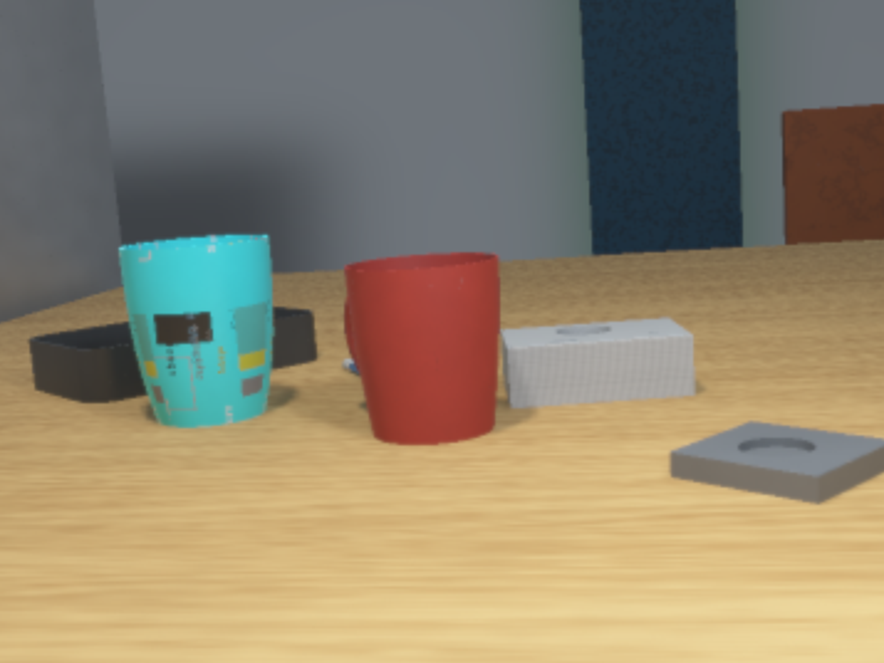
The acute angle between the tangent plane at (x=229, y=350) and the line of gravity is 7 deg.
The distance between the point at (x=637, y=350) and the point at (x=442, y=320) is 13.5cm.
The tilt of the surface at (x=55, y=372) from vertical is 0 deg.
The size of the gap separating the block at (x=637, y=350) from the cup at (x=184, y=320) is 13.4cm.
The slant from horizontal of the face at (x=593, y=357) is 90 deg.
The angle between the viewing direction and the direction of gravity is 81 deg.
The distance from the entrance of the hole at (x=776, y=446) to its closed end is 0.4cm.
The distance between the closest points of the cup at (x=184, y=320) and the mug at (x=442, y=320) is 4.5cm.
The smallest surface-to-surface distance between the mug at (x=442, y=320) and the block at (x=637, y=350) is 2.1cm.
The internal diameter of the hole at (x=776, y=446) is 3.2cm.
